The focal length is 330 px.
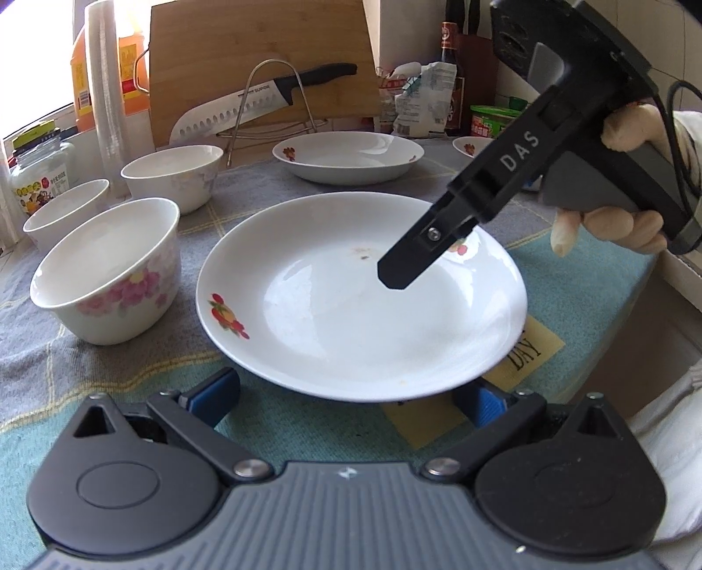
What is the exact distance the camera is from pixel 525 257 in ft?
0.787

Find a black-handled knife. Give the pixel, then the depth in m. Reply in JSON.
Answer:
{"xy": [263, 101], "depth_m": 0.391}

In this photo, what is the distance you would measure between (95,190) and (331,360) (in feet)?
1.059

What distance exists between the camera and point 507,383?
0.147 metres

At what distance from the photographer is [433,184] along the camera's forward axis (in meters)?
0.352

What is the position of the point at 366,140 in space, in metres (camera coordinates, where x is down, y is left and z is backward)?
(-0.215, -0.026, -0.422)

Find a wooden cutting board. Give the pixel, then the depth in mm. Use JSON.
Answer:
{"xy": [263, 57], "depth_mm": 375}

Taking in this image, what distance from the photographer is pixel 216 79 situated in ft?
1.180

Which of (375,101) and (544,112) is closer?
(544,112)

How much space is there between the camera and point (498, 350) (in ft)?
0.406

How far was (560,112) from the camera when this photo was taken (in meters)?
0.095

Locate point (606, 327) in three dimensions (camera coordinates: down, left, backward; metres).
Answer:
(0.023, -0.181, -0.176)

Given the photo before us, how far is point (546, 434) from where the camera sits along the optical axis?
79mm

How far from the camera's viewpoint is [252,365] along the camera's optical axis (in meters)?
0.116

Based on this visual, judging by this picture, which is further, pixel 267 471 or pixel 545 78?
pixel 545 78

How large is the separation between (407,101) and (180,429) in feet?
1.934

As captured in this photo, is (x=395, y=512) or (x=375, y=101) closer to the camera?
(x=395, y=512)

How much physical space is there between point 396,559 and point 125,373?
16.7 cm

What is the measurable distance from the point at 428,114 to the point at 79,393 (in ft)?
2.003
